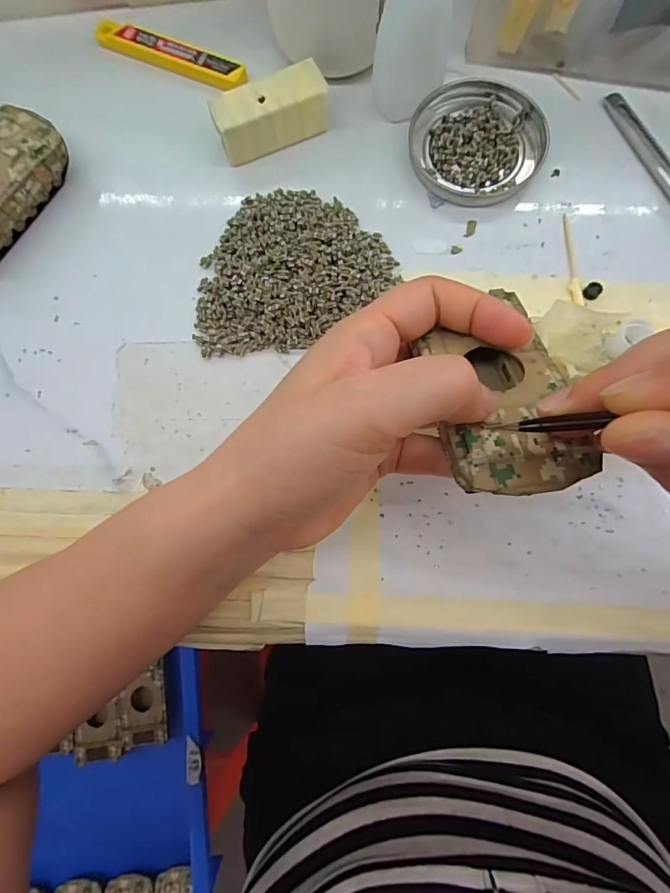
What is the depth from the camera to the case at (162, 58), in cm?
26.9
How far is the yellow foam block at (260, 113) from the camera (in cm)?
25.2
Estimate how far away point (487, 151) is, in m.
0.250
